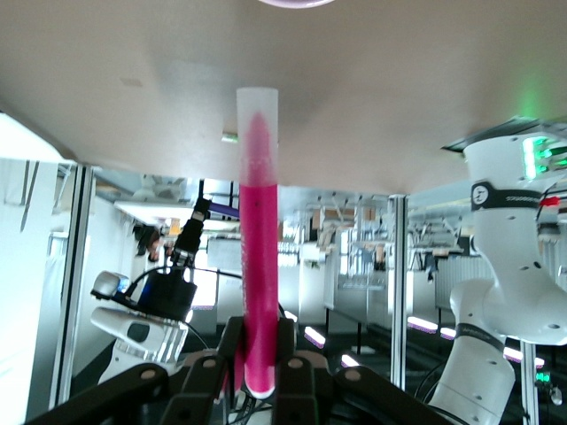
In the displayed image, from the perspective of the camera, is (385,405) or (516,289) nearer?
(385,405)

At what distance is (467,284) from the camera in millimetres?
729

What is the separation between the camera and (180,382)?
0.115 metres

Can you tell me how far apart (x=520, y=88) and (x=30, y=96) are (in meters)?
0.809

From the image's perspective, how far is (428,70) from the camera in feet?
1.524

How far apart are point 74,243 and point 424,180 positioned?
112.6cm

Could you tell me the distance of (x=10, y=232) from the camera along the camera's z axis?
2.291 metres

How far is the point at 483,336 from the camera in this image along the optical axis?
0.658 m

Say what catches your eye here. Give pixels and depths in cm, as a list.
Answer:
- magenta pen (259,239): 13.7 cm

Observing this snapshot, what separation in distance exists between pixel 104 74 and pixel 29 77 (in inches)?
5.03

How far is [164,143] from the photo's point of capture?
0.838m

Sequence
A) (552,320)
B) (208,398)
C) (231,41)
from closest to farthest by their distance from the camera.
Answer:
(208,398) < (231,41) < (552,320)

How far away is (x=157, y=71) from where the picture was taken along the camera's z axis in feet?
1.641

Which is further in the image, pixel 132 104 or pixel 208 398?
pixel 132 104

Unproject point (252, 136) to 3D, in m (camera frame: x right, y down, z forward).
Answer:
(-0.012, -0.028, 0.126)

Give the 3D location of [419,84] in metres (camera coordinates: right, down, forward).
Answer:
(0.197, -0.191, 0.503)

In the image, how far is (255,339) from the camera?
0.144 metres

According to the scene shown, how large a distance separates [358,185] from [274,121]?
1117 millimetres
